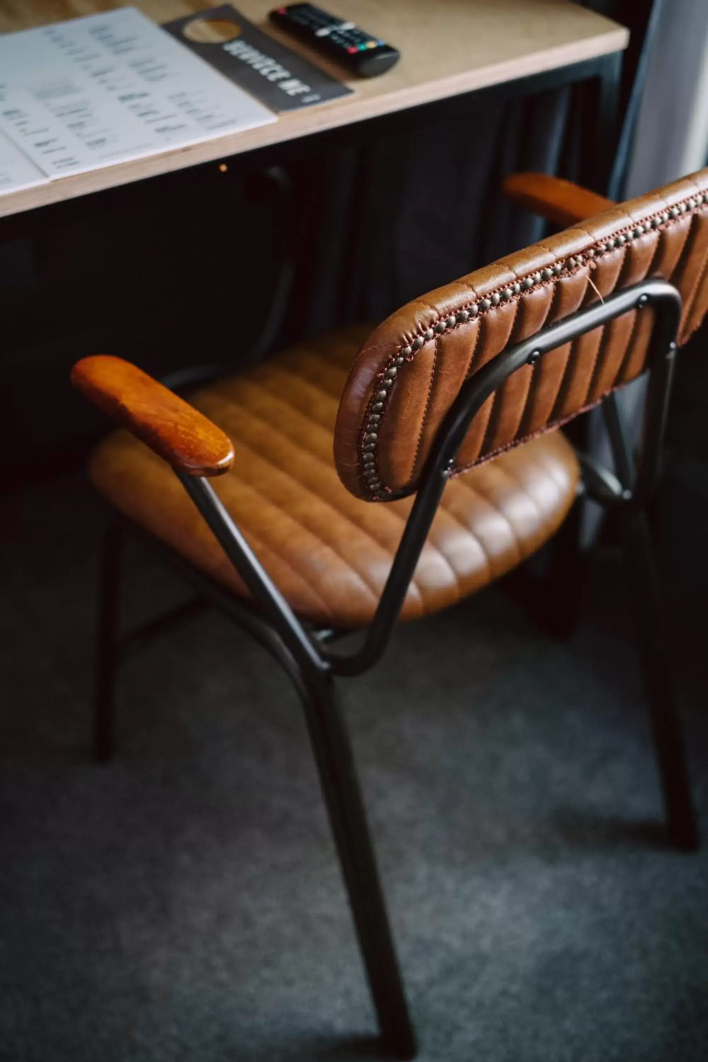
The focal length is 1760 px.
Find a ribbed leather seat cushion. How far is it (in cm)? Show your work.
Pixel: (317, 502)
Edge pixels: (91, 460), (550, 532)
Span in the image = sqrt((550 - 91)**2 + (532 - 460)**2) = 465 px
Actual span ~ 44.7 cm
Depth = focal length * actual span / span in the image = 1760 * 44.7 / 465 = 169.2 cm
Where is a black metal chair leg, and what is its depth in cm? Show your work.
Pixel: (658, 680)
Edge pixels: (633, 511), (687, 849)
Span in the image = sqrt((687 - 633)**2 + (849 - 511)**2) = 342 px
Actual span ~ 36.9 cm
Depth = focal length * actual span / span in the image = 1760 * 36.9 / 342 = 189.9 cm
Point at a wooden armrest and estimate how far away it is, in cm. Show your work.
Pixel: (154, 415)
Edge pixels: (78, 362), (228, 468)
Span in the image = sqrt((228 - 78)**2 + (468 - 362)**2) = 184 px
Actual span ~ 15.7 cm
Depth = focal length * actual span / span in the image = 1760 * 15.7 / 184 = 150.2 cm
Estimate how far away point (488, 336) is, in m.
1.370
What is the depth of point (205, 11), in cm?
185.4
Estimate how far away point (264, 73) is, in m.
1.734
